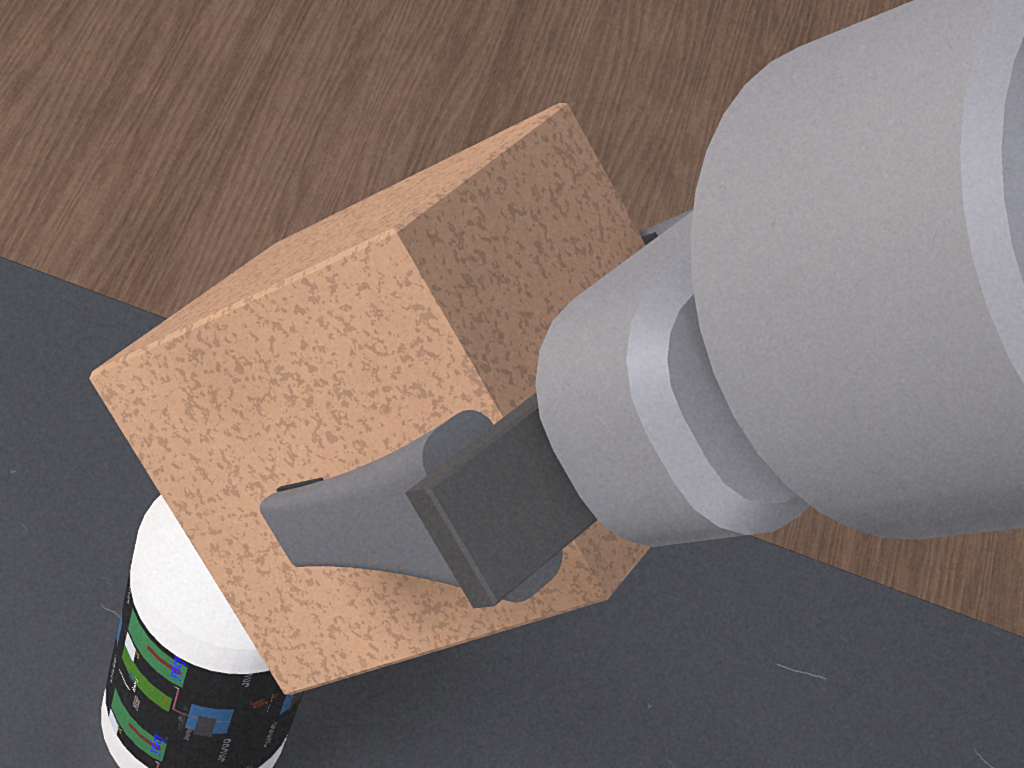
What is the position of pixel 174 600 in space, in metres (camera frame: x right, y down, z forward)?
(-0.095, 0.061, 0.591)

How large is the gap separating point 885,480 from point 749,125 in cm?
4.6

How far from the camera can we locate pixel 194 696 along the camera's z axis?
0.62 metres

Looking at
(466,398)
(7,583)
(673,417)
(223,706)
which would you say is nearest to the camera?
(673,417)

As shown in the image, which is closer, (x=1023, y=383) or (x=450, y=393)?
(x=1023, y=383)

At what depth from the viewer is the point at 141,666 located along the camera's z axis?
0.62 m

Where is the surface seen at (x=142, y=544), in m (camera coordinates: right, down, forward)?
(-0.106, 0.046, 0.602)

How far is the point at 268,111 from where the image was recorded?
1.96 m

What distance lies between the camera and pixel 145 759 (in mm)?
659

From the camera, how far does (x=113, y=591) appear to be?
2.334 ft

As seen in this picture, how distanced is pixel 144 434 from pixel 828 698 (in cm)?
44.6

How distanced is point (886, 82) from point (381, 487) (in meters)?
0.09

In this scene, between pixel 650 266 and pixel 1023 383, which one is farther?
pixel 650 266

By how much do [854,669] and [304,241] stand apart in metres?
0.44

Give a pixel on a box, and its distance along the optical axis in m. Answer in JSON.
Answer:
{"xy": [370, 381], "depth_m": 0.335}

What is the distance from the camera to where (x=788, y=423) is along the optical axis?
0.25 m

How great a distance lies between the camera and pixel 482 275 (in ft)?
1.09

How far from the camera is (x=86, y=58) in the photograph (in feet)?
6.38
